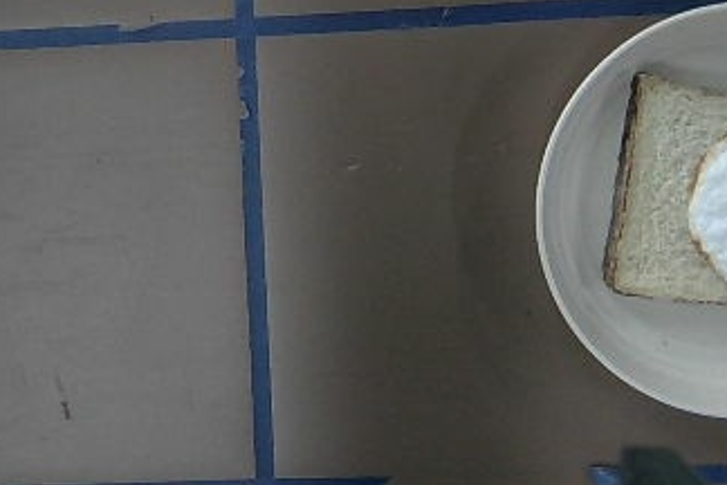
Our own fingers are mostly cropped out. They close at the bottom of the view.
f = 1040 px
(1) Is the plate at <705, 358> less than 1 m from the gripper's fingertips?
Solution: yep
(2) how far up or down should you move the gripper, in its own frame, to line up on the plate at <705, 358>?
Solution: down: 0.106 m
